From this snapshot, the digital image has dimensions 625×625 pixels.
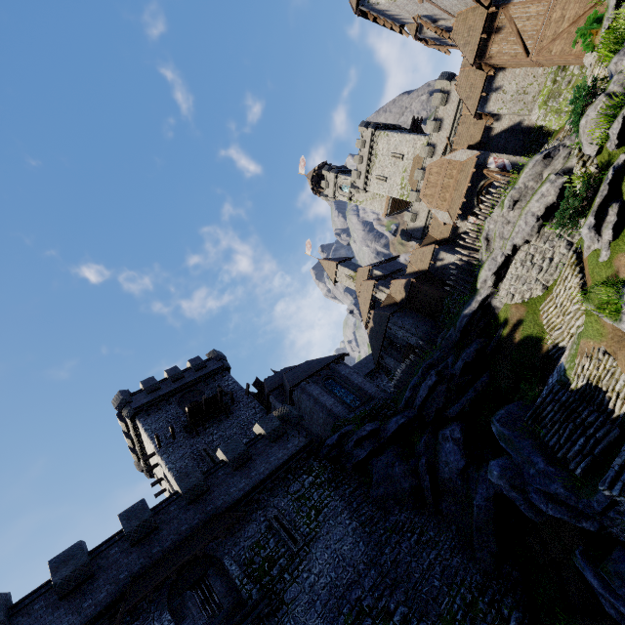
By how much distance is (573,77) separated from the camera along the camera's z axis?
21125 millimetres

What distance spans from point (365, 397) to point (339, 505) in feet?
29.5

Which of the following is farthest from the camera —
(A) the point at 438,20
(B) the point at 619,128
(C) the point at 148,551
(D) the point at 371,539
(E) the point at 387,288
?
(E) the point at 387,288

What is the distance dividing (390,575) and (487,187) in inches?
1586

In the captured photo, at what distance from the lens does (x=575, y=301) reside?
14.2 meters

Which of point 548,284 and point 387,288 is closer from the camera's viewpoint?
point 548,284

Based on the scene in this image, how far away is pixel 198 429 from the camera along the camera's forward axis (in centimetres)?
2883

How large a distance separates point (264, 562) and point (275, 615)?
2.19 meters

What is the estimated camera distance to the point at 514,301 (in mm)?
20641

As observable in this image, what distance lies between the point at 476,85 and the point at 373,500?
105 ft

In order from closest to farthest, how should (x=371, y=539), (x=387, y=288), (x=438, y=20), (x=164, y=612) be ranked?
(x=164, y=612) < (x=371, y=539) < (x=438, y=20) < (x=387, y=288)

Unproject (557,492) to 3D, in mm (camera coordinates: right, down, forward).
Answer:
(9455, 6964, 12078)

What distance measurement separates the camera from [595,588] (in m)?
11.4

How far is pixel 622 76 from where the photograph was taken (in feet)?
36.6

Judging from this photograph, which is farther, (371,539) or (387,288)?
(387,288)

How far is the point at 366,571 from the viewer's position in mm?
16062

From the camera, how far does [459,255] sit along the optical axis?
2500cm

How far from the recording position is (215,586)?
51.0 ft

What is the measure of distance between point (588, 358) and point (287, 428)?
1766 cm

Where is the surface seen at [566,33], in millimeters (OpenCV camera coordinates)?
(15480, -16966, 19016)

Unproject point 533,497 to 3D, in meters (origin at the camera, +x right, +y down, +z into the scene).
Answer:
(9.31, 7.79, 13.15)

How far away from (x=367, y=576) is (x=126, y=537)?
12.4 meters
